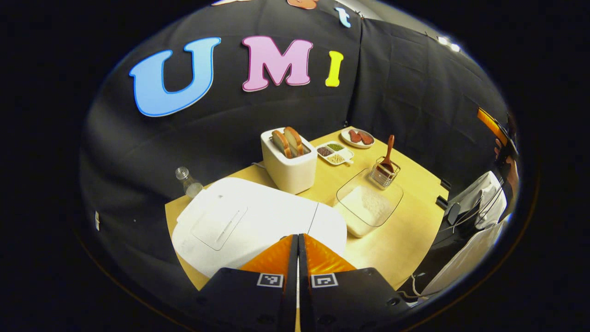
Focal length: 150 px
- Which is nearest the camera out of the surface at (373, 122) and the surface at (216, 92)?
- The surface at (216, 92) is the nearer one.
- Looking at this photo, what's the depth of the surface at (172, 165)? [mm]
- The surface at (172, 165) sits about 407 millimetres away.
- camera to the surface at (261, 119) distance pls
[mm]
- The surface at (261, 119) sits about 572 millimetres away.
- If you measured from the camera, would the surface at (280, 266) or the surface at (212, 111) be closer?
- Looks like the surface at (280, 266).
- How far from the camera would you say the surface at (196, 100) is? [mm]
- I'd say 352 millimetres.
